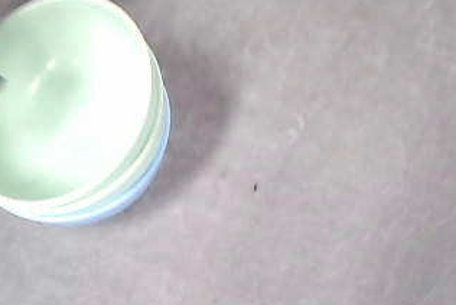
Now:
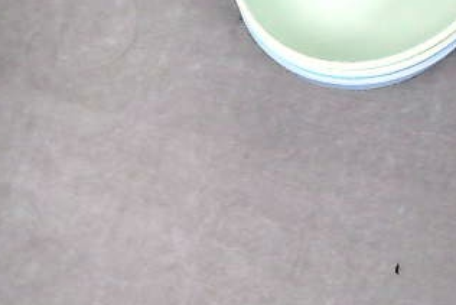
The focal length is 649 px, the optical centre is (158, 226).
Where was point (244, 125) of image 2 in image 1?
[216, 271]
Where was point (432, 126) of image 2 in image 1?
[386, 300]
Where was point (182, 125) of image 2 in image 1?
[157, 262]
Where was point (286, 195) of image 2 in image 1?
out of view
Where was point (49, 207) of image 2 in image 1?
out of view
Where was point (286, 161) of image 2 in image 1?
out of view
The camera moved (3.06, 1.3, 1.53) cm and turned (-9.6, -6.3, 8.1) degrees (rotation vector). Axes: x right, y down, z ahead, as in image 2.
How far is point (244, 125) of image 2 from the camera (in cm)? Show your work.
Same point in image 1: (216, 271)
Lens distortion: small
Corrected for the turn = (216, 271) rotated by (9.6, 6.3, -8.1) degrees = (287, 148)
Disparity in x = 287 − 244 = 43 px
Pixels from centre = 287 − 158 = 129 px
Depth = (focal length × move right − pixels from centre × move ahead) ÷ disparity = (649 × 3.06 − 129 × 1.53) ÷ 43 = (1985.94 − 197.37) ÷ 43 = 1788.57 ÷ 43 = 41.6 cm
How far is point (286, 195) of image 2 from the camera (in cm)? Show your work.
Same point in image 1: out of view, so can't triangulate
Estimated depth ≈ 39.4 cm
